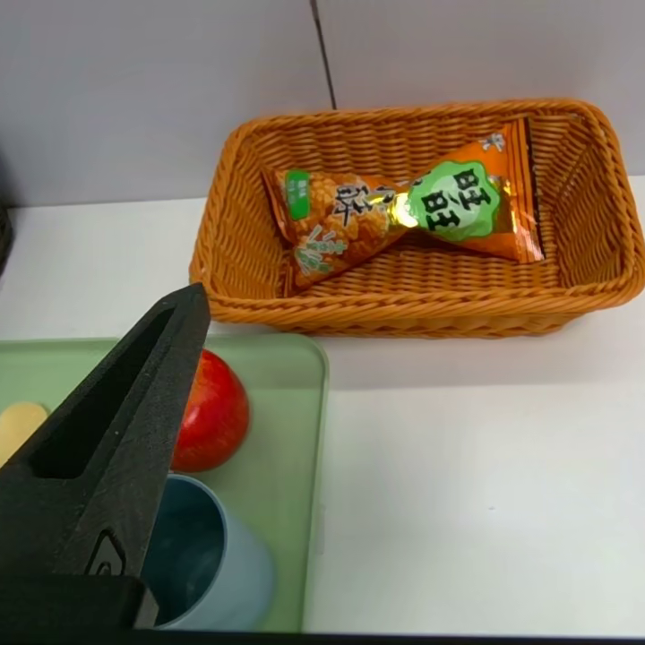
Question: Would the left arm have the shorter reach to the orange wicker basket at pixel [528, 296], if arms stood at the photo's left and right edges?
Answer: no

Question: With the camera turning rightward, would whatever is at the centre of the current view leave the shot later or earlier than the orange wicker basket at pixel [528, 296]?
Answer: earlier

